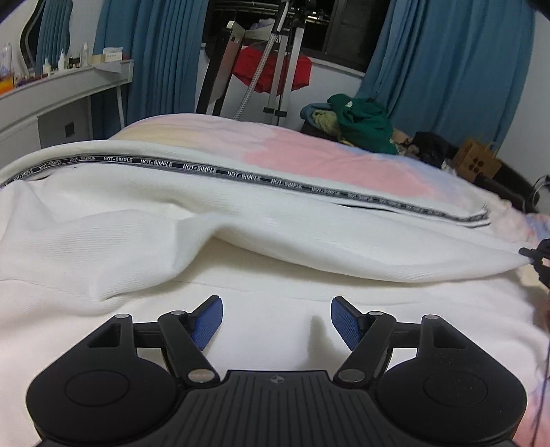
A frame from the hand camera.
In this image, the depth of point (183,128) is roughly 0.4 m.
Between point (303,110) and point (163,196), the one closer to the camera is point (163,196).
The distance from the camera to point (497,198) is 0.6 m.
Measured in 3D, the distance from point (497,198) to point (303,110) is 1.2 m.
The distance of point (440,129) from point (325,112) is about 1.0 m.
